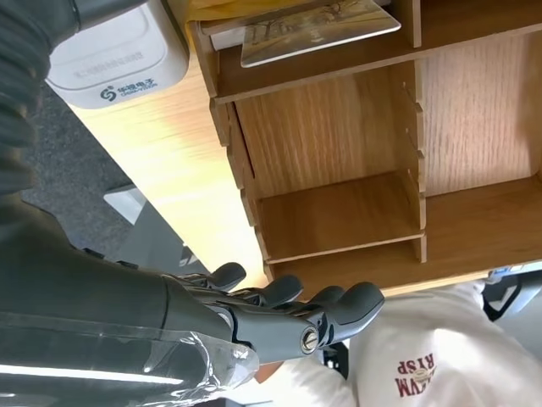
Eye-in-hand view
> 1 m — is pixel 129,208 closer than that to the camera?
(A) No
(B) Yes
A
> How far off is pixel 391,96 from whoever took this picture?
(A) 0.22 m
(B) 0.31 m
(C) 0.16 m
A
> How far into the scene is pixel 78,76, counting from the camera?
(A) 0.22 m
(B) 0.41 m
A
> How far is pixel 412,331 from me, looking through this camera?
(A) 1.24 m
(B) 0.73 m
B
